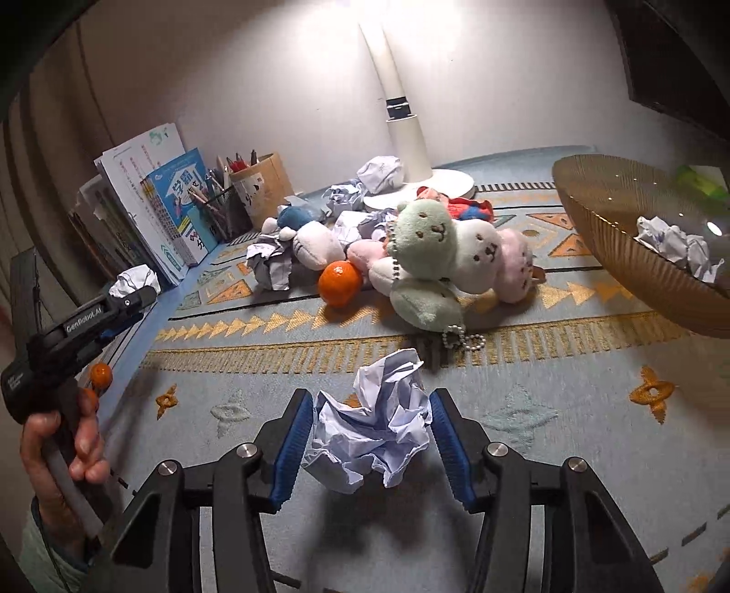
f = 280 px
Seen from the camera, the surface at (254, 105) lies at a depth of 36.4 centimeters.
The distance from the camera to the surface at (436, 198) is 20.2 centimeters.
Of the pair the surface at (608, 309) and the surface at (200, 206), the one farther out is the surface at (200, 206).
The surface at (450, 294) and the surface at (265, 92) differ in depth, and the closer of them is the surface at (450, 294).
Going straight from the surface at (265, 92) to the surface at (254, 105) covers 3.3 centimeters.
